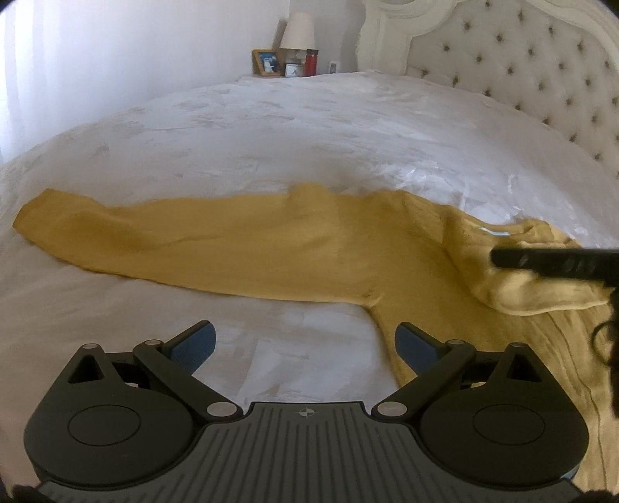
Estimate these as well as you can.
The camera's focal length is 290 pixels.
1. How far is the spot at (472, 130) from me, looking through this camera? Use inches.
26.4 inches
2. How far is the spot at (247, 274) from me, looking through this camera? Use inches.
8.5 inches
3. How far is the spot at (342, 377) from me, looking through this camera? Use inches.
6.6 inches
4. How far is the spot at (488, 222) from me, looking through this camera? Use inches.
12.7 inches
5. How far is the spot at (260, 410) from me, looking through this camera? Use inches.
2.4 inches
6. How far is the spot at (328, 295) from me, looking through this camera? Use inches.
8.3 inches
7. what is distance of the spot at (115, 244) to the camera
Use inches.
8.5 inches
